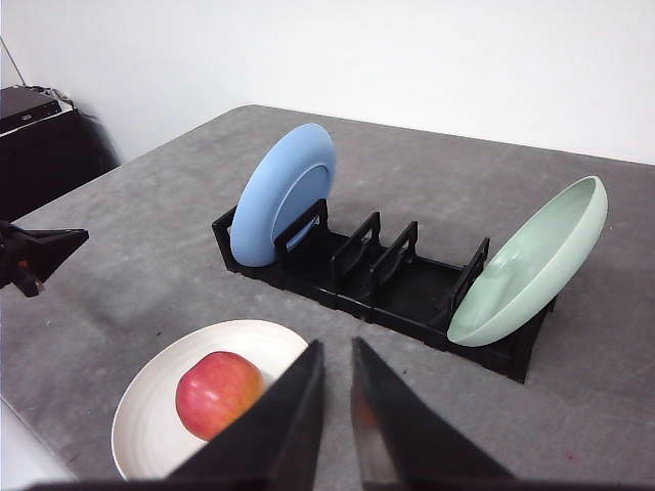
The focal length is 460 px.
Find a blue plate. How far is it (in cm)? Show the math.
Pixel: (294, 174)
Endpoints: (232, 253), (329, 136)
Apparent span = √((329 - 232)² + (253 - 136)²) = 152 px
Real span ≈ 18.3 cm
Distance = focal length · real span / apparent span = 460 · 18.3 / 152 = 55.4 cm
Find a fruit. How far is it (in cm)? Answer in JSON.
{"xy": [221, 386], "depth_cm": 40.4}
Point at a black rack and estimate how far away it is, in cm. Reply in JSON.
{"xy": [410, 294], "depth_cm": 55.3}
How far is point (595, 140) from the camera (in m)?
0.749
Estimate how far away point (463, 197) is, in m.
0.713
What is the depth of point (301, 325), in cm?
54.4
